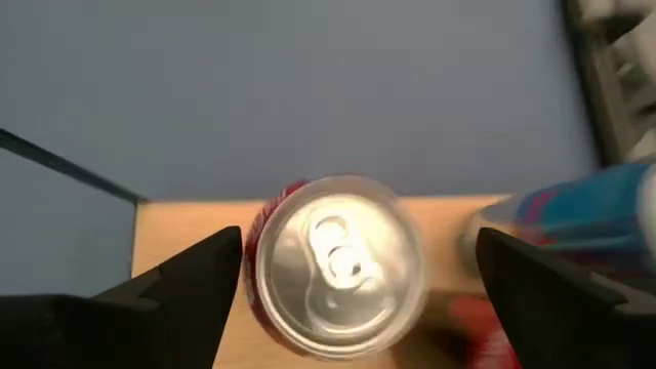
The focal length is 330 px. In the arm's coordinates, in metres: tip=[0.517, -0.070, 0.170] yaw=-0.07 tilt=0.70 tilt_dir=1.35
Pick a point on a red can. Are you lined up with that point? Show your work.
Red can: at (338, 269)
Going straight down, the gripper lands at: (363, 243)
Offset right in the image ≈ -0.008 m
Offset up in the image ≈ -0.009 m
Image right, in the arm's axes = (cos(yaw), sin(yaw)) = (cos(-0.07), sin(-0.07)) = (0.998, -0.070)
Image up, in the arm's axes = (-sin(yaw), cos(yaw)) = (0.070, 0.998)
Move = offset right · image right + offset up · image up = -0.008 · (0.998, -0.070) + (-0.009) · (0.070, 0.998) = (-0.009, -0.008) m
New position = tip + move = (0.517, -0.070) + (-0.009, -0.008) = (0.508, -0.078) m
Distance to move = √((-0.009)² + (-0.008)²) = 0.012 m
Lined up (within 0.02 m)? 0.012 < 0.02, so yes
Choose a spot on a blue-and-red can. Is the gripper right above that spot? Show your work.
Blue-and-red can: at (574, 214)
Going straight down, the gripper lands at: (363, 243)
Offset right in the image ≈ 0.096 m
Offset up in the image ≈ 0.017 m
Image right, in the arm's axes = (cos(yaw), sin(yaw)) = (cos(-0.07), sin(-0.07)) = (0.998, -0.070)
Image up, in the arm's axes = (-sin(yaw), cos(yaw)) = (0.070, 0.998)
Move = offset right · image right + offset up · image up = 0.096 · (0.998, -0.070) + 0.017 · (0.070, 0.998) = (0.097, 0.010) m
New position = tip + move = (0.517, -0.070) + (0.097, 0.010) = (0.614, -0.060) m
Distance to move = √(0.097² + 0.010²) = 0.098 m
Lined up (within 0.02 m)? 0.098 ≥ 0.02, so no
